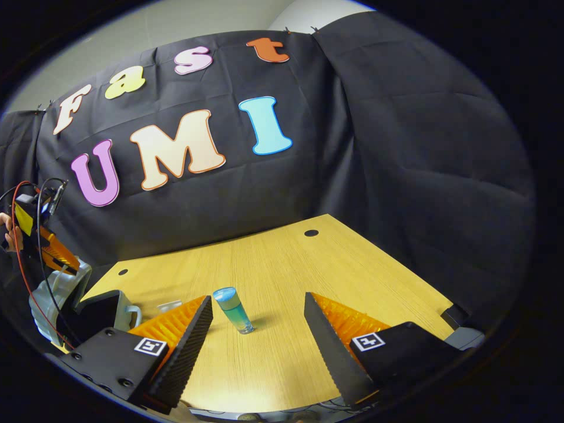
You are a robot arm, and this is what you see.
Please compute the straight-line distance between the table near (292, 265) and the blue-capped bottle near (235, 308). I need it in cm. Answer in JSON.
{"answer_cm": 30.6}
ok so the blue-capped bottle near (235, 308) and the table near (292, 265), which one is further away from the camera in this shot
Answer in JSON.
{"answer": "table"}
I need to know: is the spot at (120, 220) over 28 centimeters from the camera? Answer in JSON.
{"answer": true}
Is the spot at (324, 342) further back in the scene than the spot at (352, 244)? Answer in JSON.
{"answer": false}
